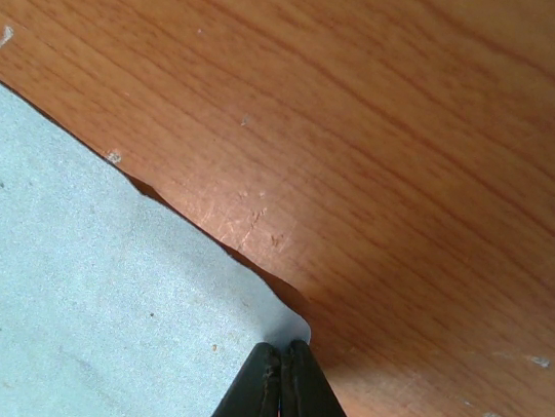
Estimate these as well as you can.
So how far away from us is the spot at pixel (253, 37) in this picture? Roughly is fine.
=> 75 mm
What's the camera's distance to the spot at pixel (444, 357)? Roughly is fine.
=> 84 mm
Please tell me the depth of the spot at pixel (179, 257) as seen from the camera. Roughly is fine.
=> 95 mm
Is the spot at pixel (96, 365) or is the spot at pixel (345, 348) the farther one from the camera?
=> the spot at pixel (96, 365)
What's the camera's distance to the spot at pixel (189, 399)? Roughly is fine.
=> 109 mm
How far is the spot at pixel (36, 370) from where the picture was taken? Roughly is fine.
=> 124 mm
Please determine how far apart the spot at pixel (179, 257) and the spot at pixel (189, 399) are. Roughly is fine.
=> 44 mm
